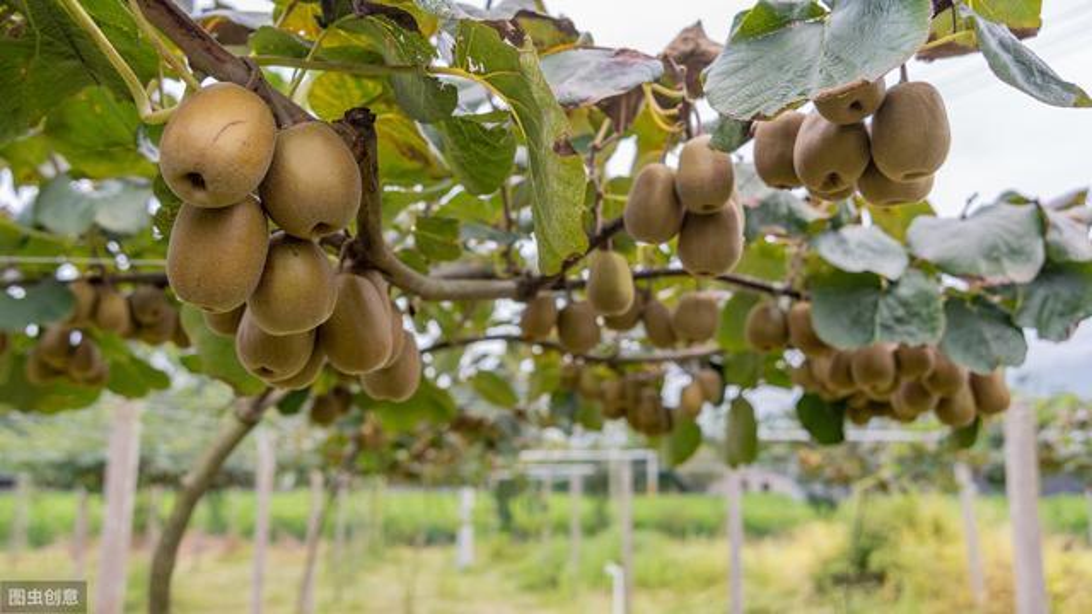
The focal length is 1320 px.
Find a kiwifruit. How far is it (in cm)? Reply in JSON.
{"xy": [217, 145], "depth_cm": 57.6}
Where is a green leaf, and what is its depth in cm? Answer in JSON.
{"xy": [538, 137], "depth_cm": 67.1}
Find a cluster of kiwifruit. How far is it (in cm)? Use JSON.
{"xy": [285, 261], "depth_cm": 63.5}
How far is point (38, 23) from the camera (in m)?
0.702
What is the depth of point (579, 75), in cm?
76.3
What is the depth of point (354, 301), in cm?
71.2
